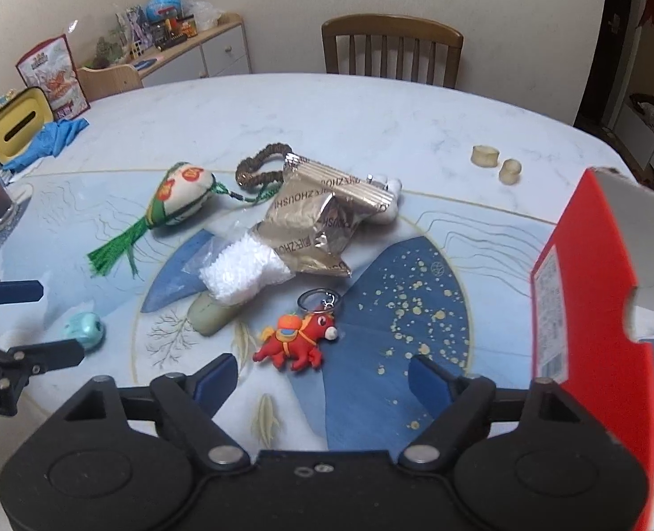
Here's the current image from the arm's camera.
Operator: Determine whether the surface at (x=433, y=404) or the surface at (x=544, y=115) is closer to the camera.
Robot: The surface at (x=433, y=404)
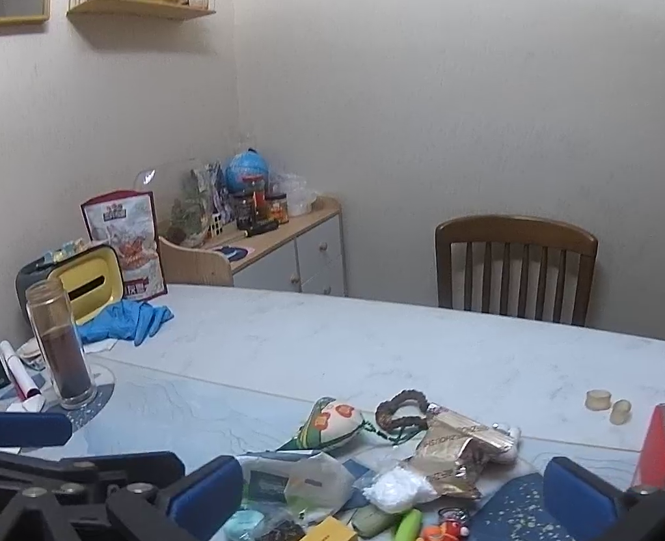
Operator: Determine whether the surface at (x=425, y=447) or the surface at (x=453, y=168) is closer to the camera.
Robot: The surface at (x=425, y=447)
